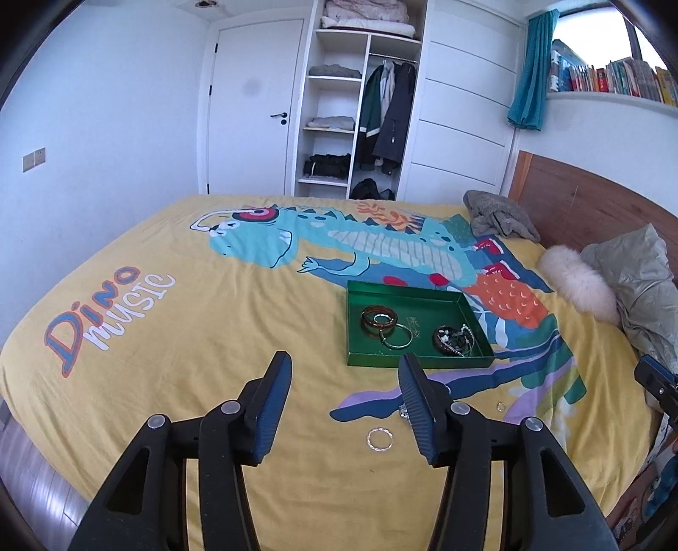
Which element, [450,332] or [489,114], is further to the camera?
[489,114]

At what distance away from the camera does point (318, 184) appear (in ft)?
5.90

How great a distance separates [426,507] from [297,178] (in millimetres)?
1812

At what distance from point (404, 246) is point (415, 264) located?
137mm

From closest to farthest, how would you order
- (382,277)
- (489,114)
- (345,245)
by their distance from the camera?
(382,277)
(345,245)
(489,114)

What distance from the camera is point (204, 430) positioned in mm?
63

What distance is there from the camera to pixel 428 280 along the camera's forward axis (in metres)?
0.69

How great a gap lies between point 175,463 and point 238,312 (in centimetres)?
48.8

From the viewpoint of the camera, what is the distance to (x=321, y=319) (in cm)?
53.0

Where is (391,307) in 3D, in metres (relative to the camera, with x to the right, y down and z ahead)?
(0.107, 0.043, 0.594)

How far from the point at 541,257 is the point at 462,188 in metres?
1.04

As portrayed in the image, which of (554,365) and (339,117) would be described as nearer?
(554,365)

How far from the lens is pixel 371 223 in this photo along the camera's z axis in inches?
40.18

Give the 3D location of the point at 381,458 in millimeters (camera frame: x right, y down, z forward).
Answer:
(52, 241, 313)

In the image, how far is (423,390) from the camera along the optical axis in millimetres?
89

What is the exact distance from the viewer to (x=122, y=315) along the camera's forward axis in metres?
0.43

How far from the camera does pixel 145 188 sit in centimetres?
148.1
